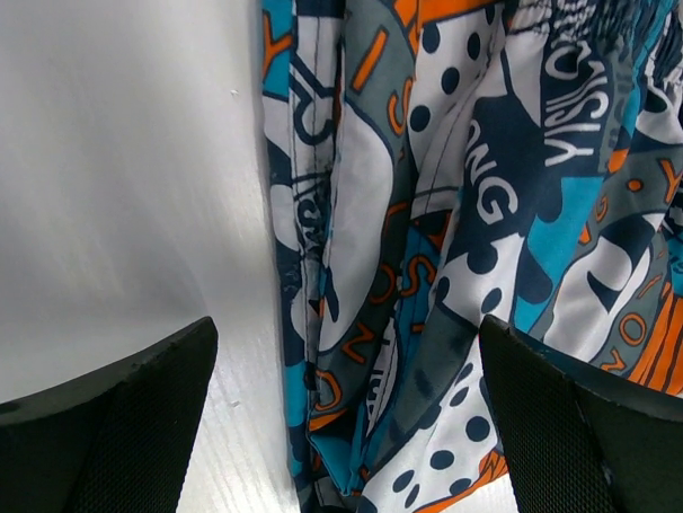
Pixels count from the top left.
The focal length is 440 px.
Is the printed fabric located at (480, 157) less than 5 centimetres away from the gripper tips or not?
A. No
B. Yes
A. No
